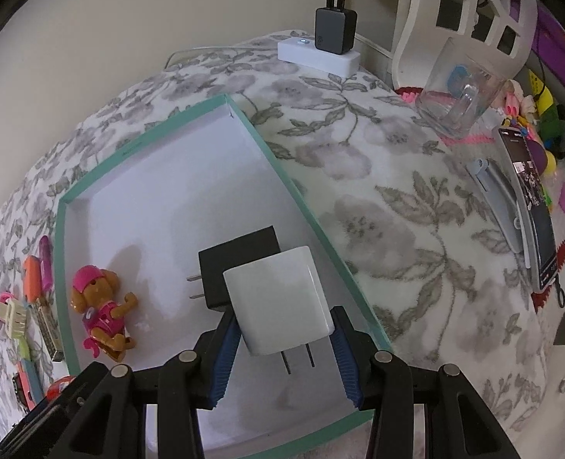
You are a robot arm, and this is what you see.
**Question:** camera to the spot at pixel (x=214, y=122) distance pls
(Unit: inches) Round it. Return JSON.
**Answer:** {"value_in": 9}

**Question:** Find the distance between the spot at pixel (x=168, y=288) and the camera. (Unit: inches) Round it. Return JSON.
**Answer:** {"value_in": 6}

**Question:** How far does the spot at pixel (x=108, y=269) lie from the point of view of this shot in inches? Round it. Return JSON.
**Answer:** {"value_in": 7}

**Question:** Quick one: the spot at pixel (x=174, y=163) or the spot at pixel (x=295, y=220), which is farther out from the camera? Return JSON.
**Answer:** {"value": "spot at pixel (x=174, y=163)"}

**Question:** Pick the farther one: the spot at pixel (x=98, y=222) or the spot at pixel (x=189, y=360). Return JSON.
**Answer:** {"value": "spot at pixel (x=98, y=222)"}

